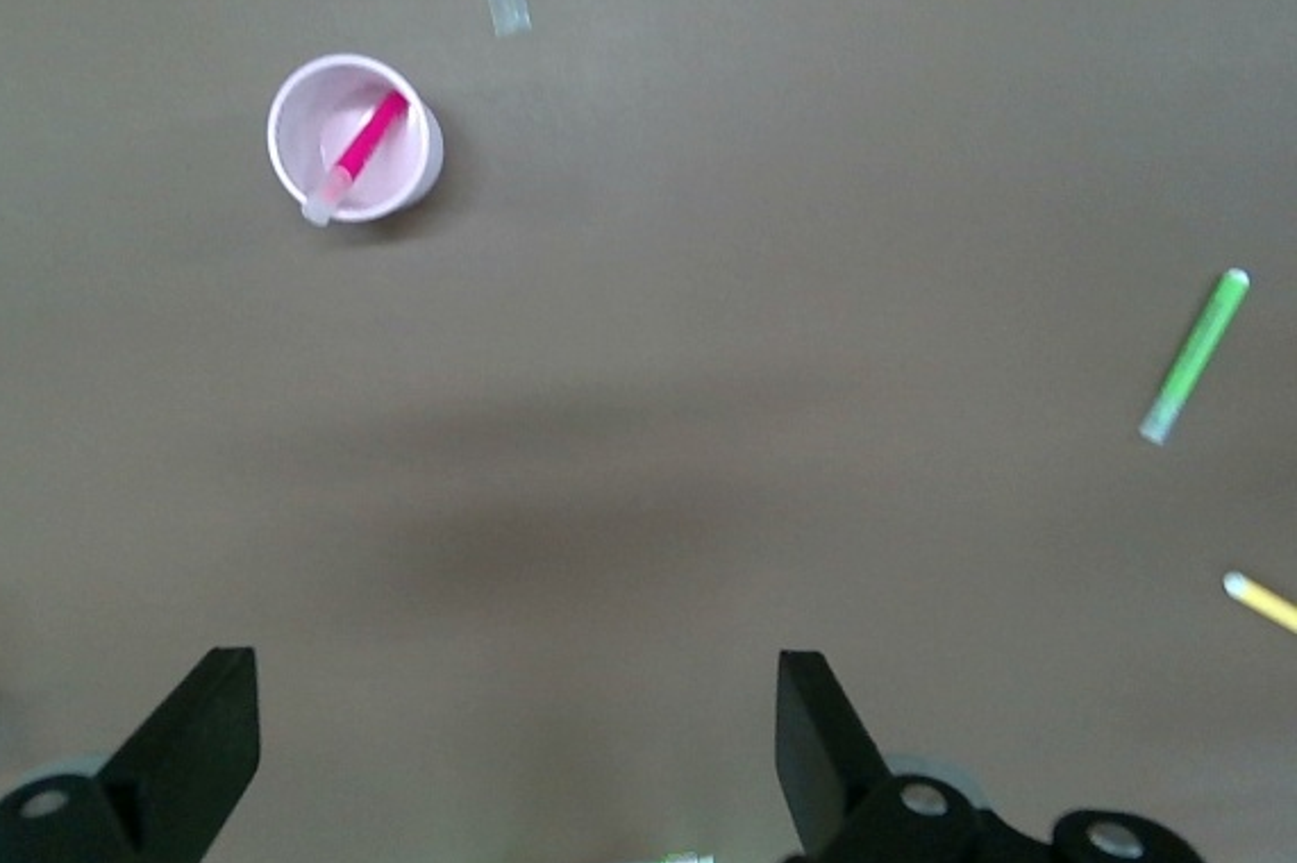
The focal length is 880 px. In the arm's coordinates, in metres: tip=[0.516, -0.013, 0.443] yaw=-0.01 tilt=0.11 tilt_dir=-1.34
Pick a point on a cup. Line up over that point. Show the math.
Cup: at (425, 169)
Spot straight below the gripper: (545, 302)
Error right in the image ~ -0.069 m
Error up in the image ~ 0.091 m
Image right, in the arm's axes = (cos(yaw), sin(yaw)) = (cos(-0.01), sin(-0.01)) = (1.000, -0.010)
Image up, in the arm's axes = (-sin(yaw), cos(yaw)) = (0.010, 1.000)
Move = error right * image right + error up * image up = -0.069 * (1.000, -0.010) + 0.091 * (0.010, 1.000) = (-0.068, 0.092) m
Goal = tip + move = (0.516, -0.013) + (-0.068, 0.092) = (0.448, 0.079) m
Length of the move = sqrt((-0.068)**2 + 0.092**2) = 0.114 m
Lined up already (within 0.02 m)? 0.114 >= 0.02, so no
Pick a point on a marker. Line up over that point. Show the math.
Marker: at (371, 141)
Spot straight below the gripper: (545, 302)
Error right in the image ~ -0.104 m
Error up in the image ~ 0.108 m
Image right, in the arm's axes = (cos(yaw), sin(yaw)) = (cos(-0.01), sin(-0.01)) = (1.000, -0.010)
Image up, in the arm's axes = (-sin(yaw), cos(yaw)) = (0.010, 1.000)
Move = error right * image right + error up * image up = -0.104 * (1.000, -0.010) + 0.108 * (0.010, 1.000) = (-0.103, 0.109) m
Goal = tip + move = (0.516, -0.013) + (-0.103, 0.109) = (0.413, 0.096) m
Length of the move = sqrt((-0.103)**2 + 0.109**2) = 0.150 m
Lined up already (within 0.02 m)? 0.150 >= 0.02, so no
